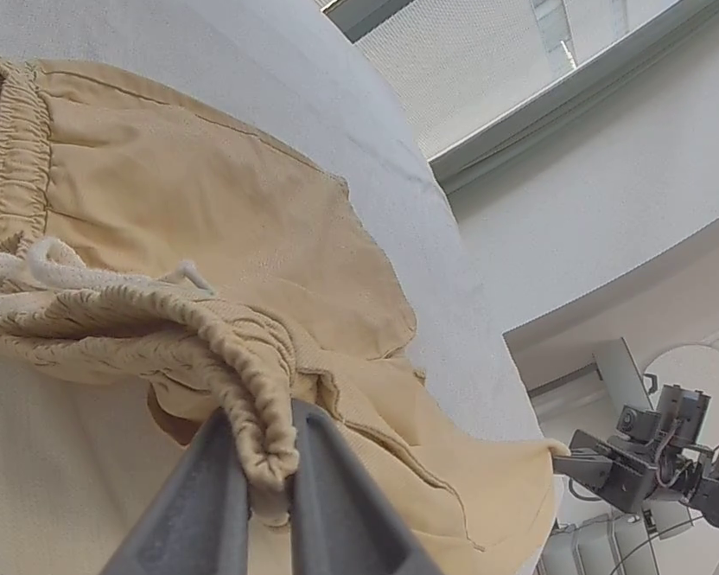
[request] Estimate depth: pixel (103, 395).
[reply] 200 mm
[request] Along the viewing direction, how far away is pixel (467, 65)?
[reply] 1714 mm
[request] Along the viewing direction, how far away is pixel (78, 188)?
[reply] 180 mm
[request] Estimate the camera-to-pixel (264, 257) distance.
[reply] 344 mm
